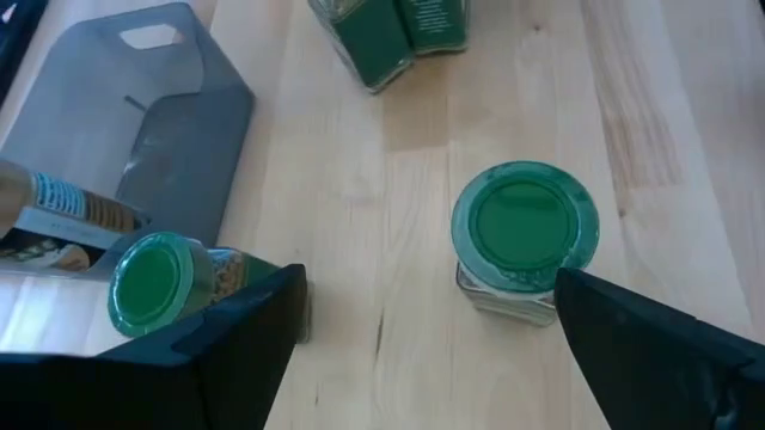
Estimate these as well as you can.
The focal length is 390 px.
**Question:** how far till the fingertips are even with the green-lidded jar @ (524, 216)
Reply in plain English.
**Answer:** The fingertips would draw even with the green-lidded jar @ (524, 216) after a forward move of 0.7 inches.

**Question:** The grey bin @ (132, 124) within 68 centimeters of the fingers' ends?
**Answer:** Yep.

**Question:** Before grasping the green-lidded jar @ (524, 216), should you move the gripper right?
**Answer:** Yep.

